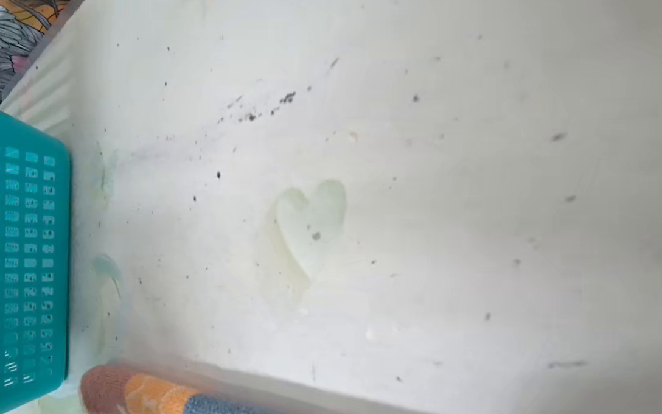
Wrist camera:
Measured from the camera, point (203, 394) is 6.7 inches away.
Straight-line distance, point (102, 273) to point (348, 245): 8.3 inches.
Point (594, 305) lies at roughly 4.0 inches from the camera.
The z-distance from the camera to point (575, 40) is 4.5 inches.
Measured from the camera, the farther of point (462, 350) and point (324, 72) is point (324, 72).
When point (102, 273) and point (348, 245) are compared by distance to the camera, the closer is point (348, 245).
